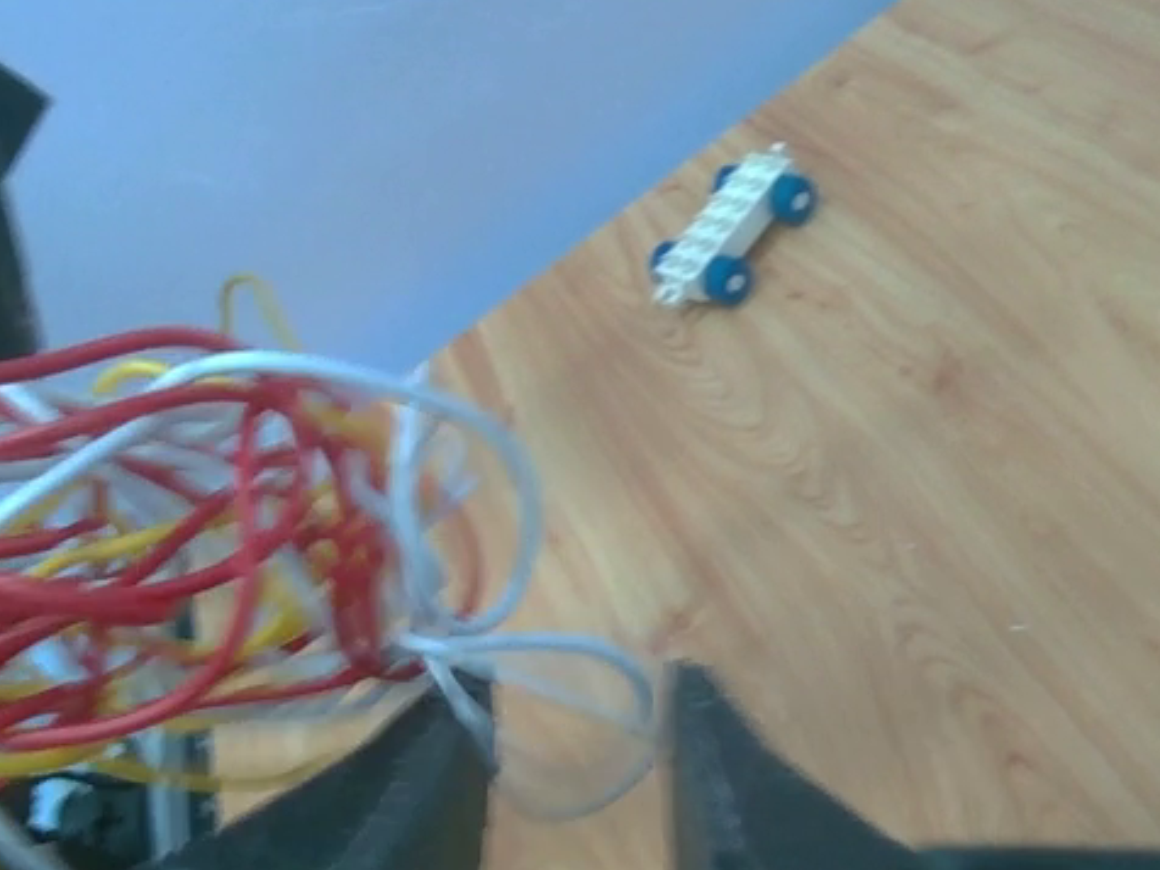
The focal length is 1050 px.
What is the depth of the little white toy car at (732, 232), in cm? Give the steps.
True size ≈ 10.9 cm
Opposite edges: (673, 306), (790, 162)
Size in pixels = √((790 - 673)² + (306 - 162)²) = 186 px
Distance = focal length · true size / size in pixels = 1050 · 10.9 / 186 = 61.5 cm
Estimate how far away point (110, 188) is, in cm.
63.6
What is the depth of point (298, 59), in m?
0.622
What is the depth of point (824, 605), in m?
0.475
